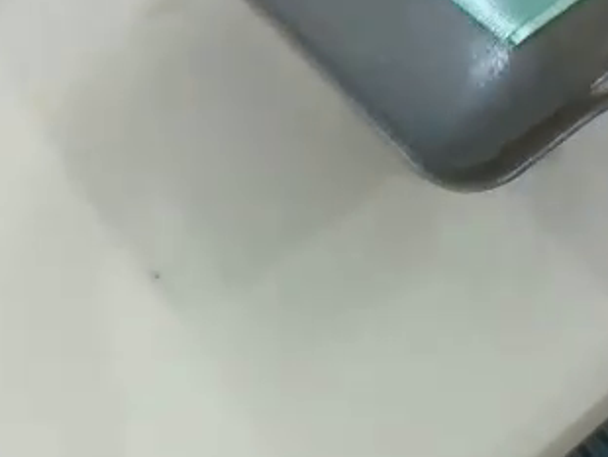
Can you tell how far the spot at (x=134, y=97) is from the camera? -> ~21.8 inches
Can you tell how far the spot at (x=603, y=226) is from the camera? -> ~18.2 inches
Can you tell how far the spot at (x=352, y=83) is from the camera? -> ~13.9 inches
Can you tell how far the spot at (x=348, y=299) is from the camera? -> ~18.7 inches
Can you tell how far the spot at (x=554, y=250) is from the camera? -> ~18.2 inches
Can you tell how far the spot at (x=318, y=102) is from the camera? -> ~20.7 inches
